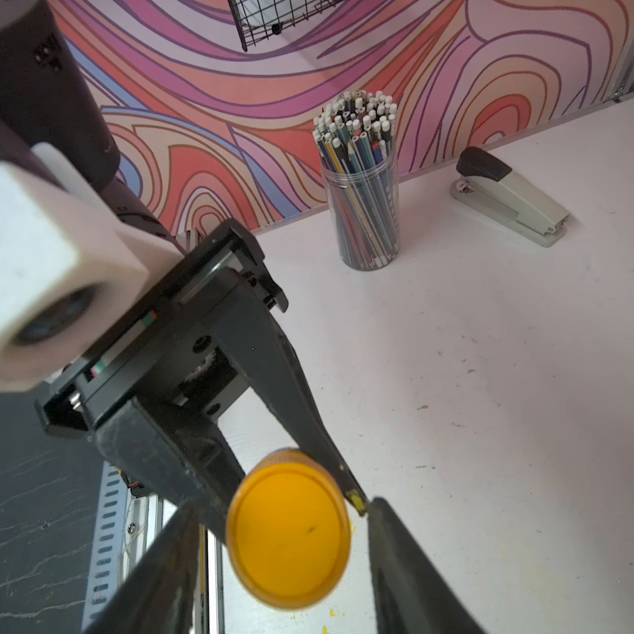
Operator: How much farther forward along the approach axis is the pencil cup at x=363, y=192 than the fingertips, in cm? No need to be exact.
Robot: 35 centimetres
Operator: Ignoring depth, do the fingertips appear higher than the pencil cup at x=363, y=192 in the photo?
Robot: no
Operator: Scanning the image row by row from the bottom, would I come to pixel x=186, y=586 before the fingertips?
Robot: yes
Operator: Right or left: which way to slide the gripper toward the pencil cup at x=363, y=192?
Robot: right
